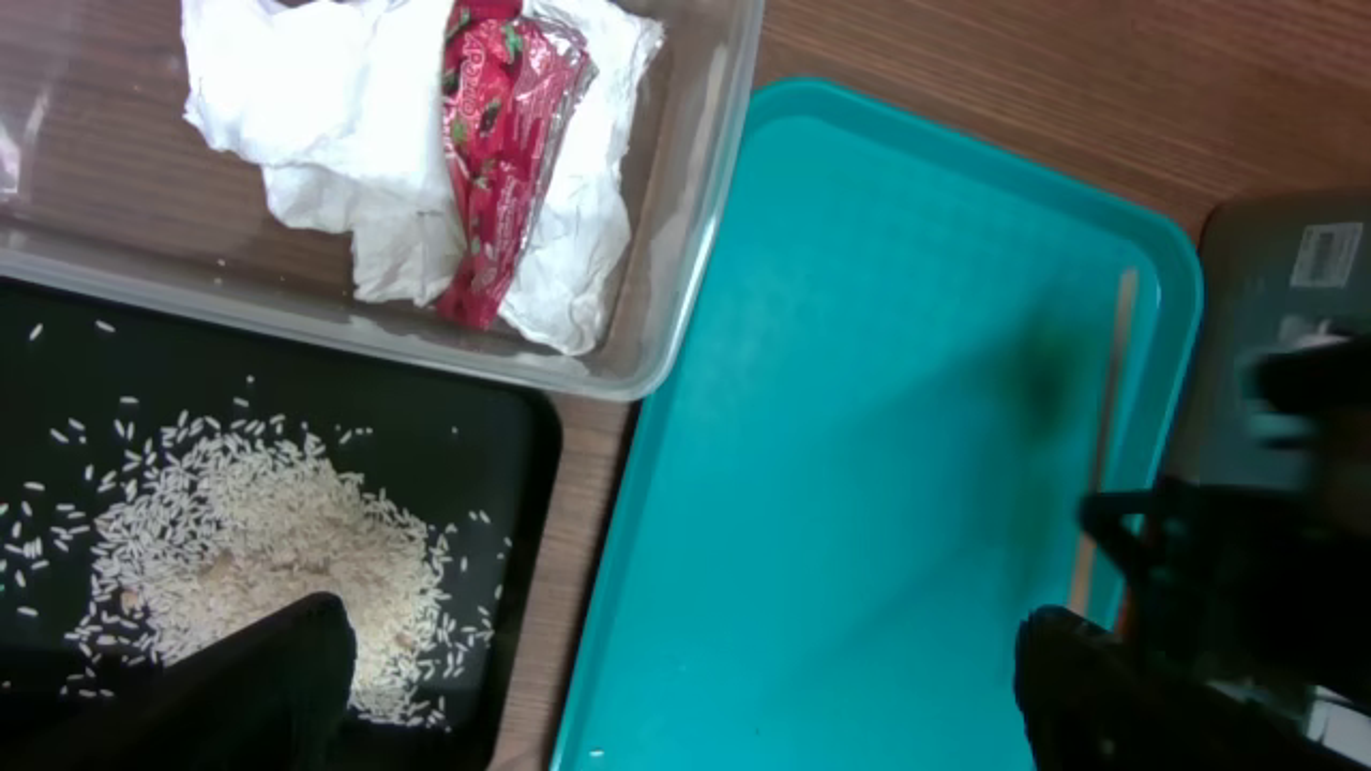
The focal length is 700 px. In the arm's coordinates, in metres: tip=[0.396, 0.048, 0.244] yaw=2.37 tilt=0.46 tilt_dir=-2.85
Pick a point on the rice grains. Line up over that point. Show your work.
Rice grains: pixel (238, 579)
Spot straight below the gripper: (561, 429)
Error right in the image ~ -0.141 m
Error up in the image ~ -0.065 m
Image right, in the arm's axes = (cos(yaw), sin(yaw)) = (cos(2.37), sin(2.37)) = (-0.717, 0.697)
Image up, in the arm's axes = (-sin(yaw), cos(yaw)) = (-0.697, -0.717)
Move = error right * image right + error up * image up = -0.141 * (-0.717, 0.697) + (-0.065) * (-0.697, -0.717) = (0.146, -0.052) m
Target = tip + move = (0.396, 0.048) + (0.146, -0.052) = (0.542, -0.004) m
Length of the move = sqrt(0.146**2 + (-0.052)**2) = 0.155 m
Lined up to begin with (within 0.02 m)? 0.155 >= 0.02, so no
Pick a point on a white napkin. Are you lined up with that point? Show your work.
White napkin: pixel (324, 108)
Spot straight below the gripper: (561, 429)
Error right in the image ~ -0.100 m
Error up in the image ~ 0.137 m
Image right, in the arm's axes = (cos(yaw), sin(yaw)) = (cos(2.37), sin(2.37)) = (-0.717, 0.697)
Image up, in the arm's axes = (-sin(yaw), cos(yaw)) = (-0.697, -0.717)
Move = error right * image right + error up * image up = -0.100 * (-0.717, 0.697) + 0.137 * (-0.697, -0.717) = (-0.024, -0.168) m
Target = tip + move = (0.396, 0.048) + (-0.024, -0.168) = (0.372, -0.120) m
Length of the move = sqrt((-0.024)**2 + (-0.168)**2) = 0.170 m
Lined up (within 0.02 m)? 0.170 >= 0.02, so no
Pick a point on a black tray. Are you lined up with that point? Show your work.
Black tray: pixel (504, 459)
Spot straight below the gripper: (561, 429)
Error right in the image ~ -0.026 m
Error up in the image ~ -0.014 m
Image right, in the arm's axes = (cos(yaw), sin(yaw)) = (cos(2.37), sin(2.37)) = (-0.717, 0.697)
Image up, in the arm's axes = (-sin(yaw), cos(yaw)) = (-0.697, -0.717)
Move = error right * image right + error up * image up = -0.026 * (-0.717, 0.697) + (-0.014) * (-0.697, -0.717) = (0.028, -0.008) m
Target = tip + move = (0.396, 0.048) + (0.028, -0.008) = (0.424, 0.040) m
Length of the move = sqrt(0.028**2 + (-0.008)**2) = 0.029 m
Lined up (within 0.02 m)? 0.029 >= 0.02, so no
